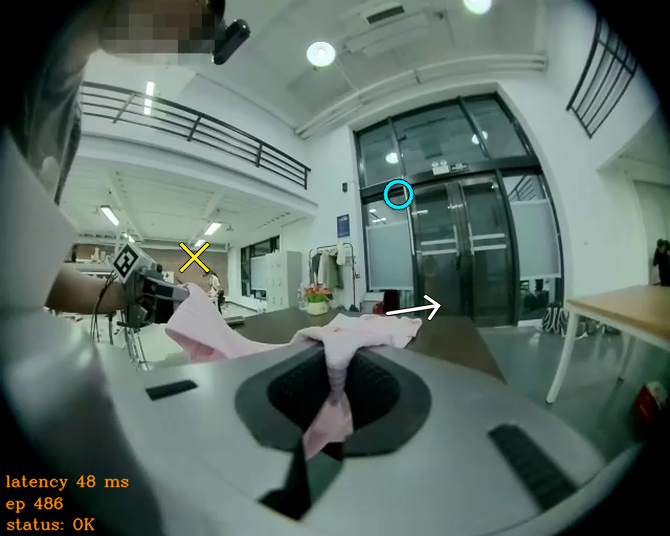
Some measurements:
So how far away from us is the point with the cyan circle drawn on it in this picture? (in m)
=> 2.75 m
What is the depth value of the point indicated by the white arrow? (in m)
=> 2.30 m
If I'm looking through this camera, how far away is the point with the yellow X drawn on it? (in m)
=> 5.32 m
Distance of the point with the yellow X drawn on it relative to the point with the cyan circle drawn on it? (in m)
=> 7.70 m
